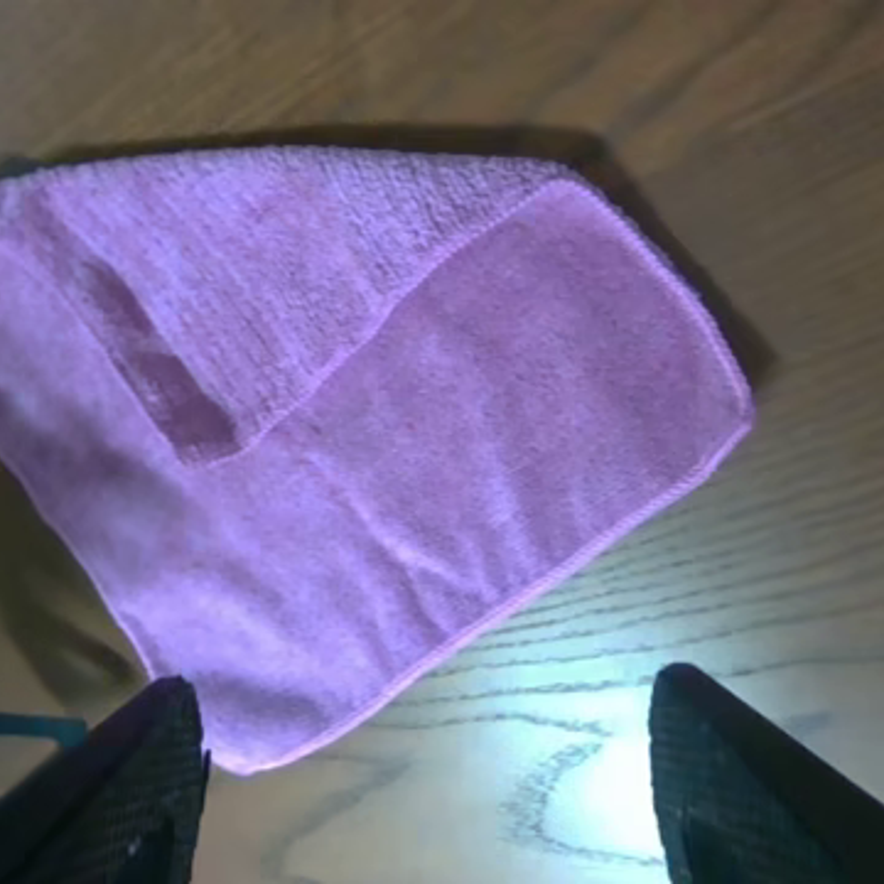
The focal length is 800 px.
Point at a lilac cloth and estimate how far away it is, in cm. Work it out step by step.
Pixel: (345, 376)
Edges: (169, 155), (516, 607)
Apparent size = sqrt((516 - 169)^2 + (607 - 155)^2) = 570 px
Real size ≈ 21.9 cm
Depth = focal length * real size / apparent size = 800 * 21.9 / 570 = 30.7 cm
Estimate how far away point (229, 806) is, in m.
0.38
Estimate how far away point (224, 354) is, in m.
0.33
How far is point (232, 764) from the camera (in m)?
0.37
